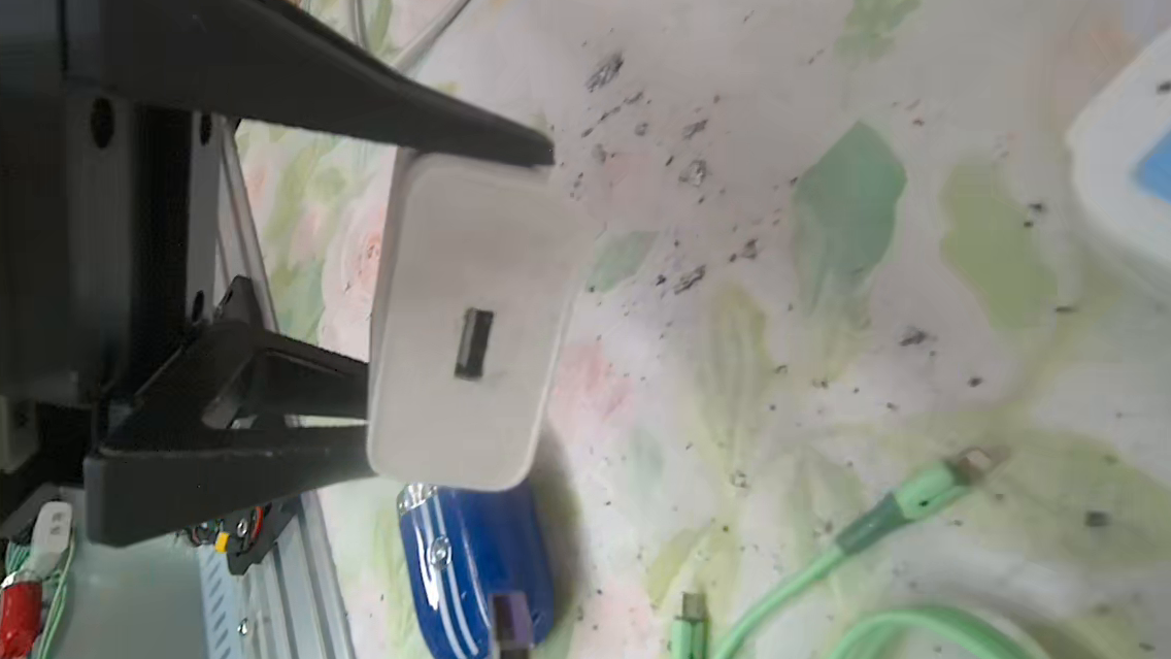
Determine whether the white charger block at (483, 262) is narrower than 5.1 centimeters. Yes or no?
yes
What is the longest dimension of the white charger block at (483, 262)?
~5.5 centimeters
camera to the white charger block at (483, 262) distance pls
~11.4 centimeters
